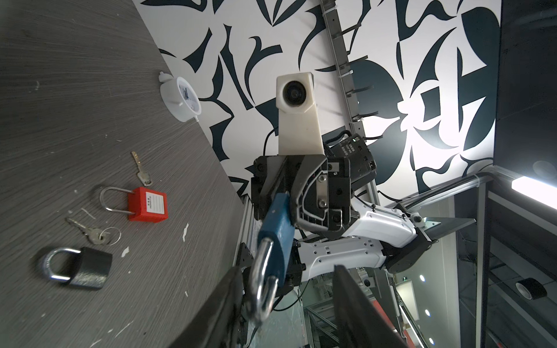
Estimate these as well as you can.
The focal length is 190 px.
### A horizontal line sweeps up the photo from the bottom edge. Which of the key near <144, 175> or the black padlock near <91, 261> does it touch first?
the black padlock

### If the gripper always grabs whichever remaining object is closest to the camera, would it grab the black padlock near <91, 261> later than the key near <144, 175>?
no

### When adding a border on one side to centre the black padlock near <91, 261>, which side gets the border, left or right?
left

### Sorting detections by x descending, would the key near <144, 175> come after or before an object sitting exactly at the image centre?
after

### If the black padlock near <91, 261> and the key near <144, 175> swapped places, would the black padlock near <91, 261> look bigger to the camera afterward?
no

